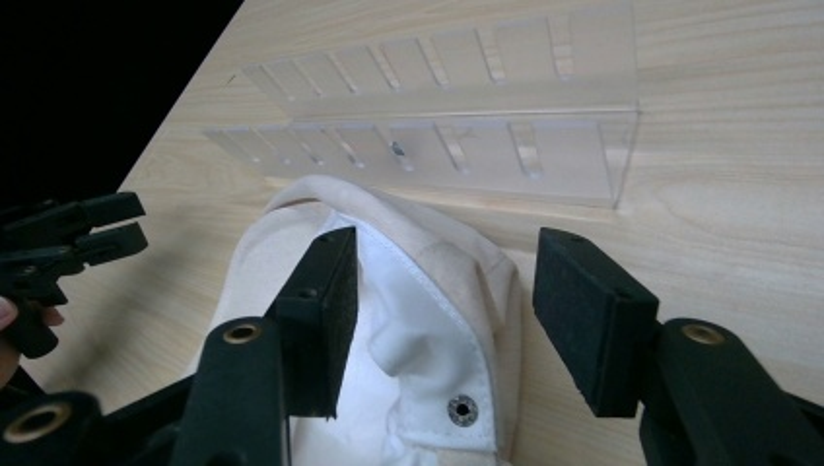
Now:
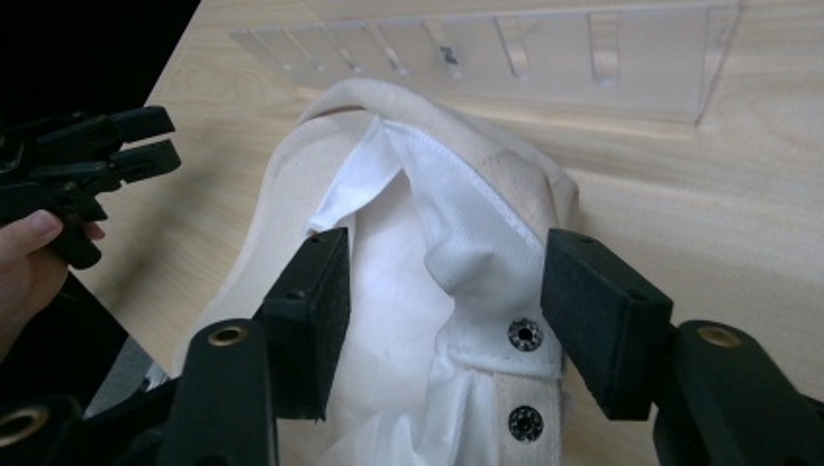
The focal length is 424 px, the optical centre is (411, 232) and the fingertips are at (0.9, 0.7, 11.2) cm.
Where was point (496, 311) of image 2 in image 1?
[435, 389]
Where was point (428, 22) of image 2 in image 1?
[379, 126]
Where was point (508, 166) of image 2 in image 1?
[442, 255]
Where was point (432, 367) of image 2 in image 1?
[384, 447]
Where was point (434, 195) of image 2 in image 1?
[379, 283]
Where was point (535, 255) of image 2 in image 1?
[465, 335]
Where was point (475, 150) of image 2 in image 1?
[414, 242]
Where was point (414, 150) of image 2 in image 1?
[364, 242]
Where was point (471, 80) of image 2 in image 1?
[421, 172]
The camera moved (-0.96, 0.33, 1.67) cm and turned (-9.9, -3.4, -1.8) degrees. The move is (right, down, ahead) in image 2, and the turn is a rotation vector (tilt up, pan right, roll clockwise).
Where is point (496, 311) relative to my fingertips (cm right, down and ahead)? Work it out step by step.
In image 1: (435, 389)
Lens distortion: small
With the camera's turn undone = (435, 389) rotated by (9.9, 3.4, 1.8) degrees = (455, 312)
Shift in x = 455 - 496 = -41 px
Pixels from centre = 455 - 411 = 44 px
Depth = (focal length * move right - pixels from centre * move ahead) / shift = (424 * (-0.96) - 44 * 1.67) / (-41) = (-407.04 - 73.48) / (-41) = -480.52 / (-41) = 11.7 cm
Right of the camera = (x - centre x) * depth / focal length = (496 - 411) * 11.7 / 424 = 2.3 cm
Down from the camera = (y - centre y) * depth / focal length = (311 - 232) * 11.7 / 424 = 2.2 cm
Offset = (right, down, depth) - fingertips = (2.3, 2.2, 11.7) - (0.9, 0.7, 11.2) = (1.4, 1.5, 0.5) cm
Between the fingers? maybe
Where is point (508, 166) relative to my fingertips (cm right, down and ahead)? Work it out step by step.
In image 1: (442, 255)
Lens distortion: small
With the camera's turn undone = (442, 255) rotated by (9.9, 3.4, 1.8) degrees = (468, 183)
Shift in x = 468 - 508 = -40 px
Pixels from centre = 468 - 411 = 57 px
Depth = (focal length * move right - pixels from centre * move ahead) / shift = (424 * (-0.96) - 57 * 1.67) / (-40) = (-407.04 - 95.19) / (-40) = -502.23 / (-40) = 12.6 cm
Right of the camera = (x - centre x) * depth / focal length = (508 - 411) * 12.6 / 424 = 2.9 cm
Down from the camera = (y - centre y) * depth / focal length = (166 - 232) * 12.6 / 424 = -2.0 cm
Offset = (right, down, depth) - fingertips = (2.9, -2.0, 12.6) - (0.9, 0.7, 11.2) = (2.0, -2.7, 1.4) cm
Between the fingers? no
